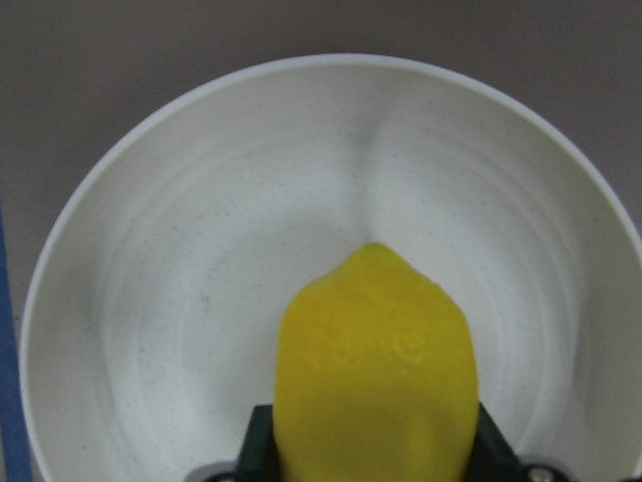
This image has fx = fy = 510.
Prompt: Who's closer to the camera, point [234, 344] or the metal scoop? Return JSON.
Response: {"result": null}

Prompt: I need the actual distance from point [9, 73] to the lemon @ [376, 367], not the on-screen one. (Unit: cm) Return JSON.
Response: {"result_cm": 15.2}

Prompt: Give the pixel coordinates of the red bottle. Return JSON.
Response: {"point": null}

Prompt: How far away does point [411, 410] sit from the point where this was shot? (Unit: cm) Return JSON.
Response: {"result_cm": 12.1}

